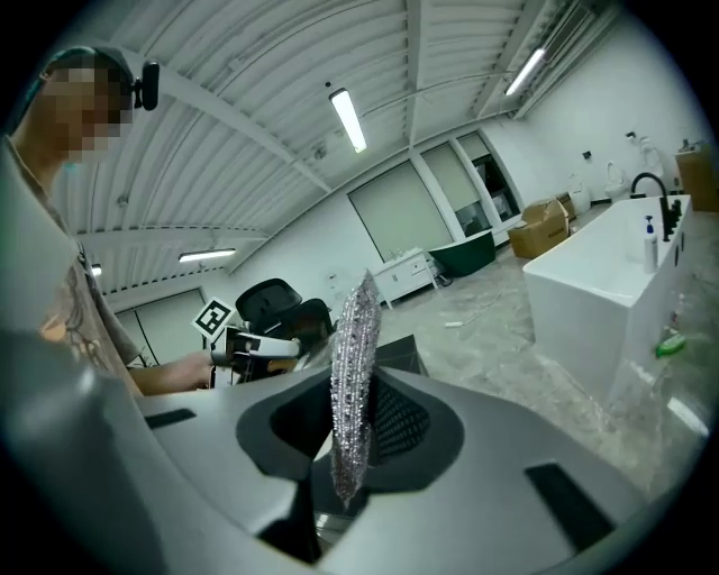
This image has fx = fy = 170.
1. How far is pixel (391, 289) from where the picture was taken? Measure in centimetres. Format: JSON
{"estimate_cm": 303.7}
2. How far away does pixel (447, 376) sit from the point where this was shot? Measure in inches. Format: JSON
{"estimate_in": 42.8}
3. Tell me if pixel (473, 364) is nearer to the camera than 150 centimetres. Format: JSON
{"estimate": true}
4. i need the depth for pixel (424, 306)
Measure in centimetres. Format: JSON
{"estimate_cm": 249.5}
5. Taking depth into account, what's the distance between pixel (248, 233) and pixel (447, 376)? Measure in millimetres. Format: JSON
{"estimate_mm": 4026}
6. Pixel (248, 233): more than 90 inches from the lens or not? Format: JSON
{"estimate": true}
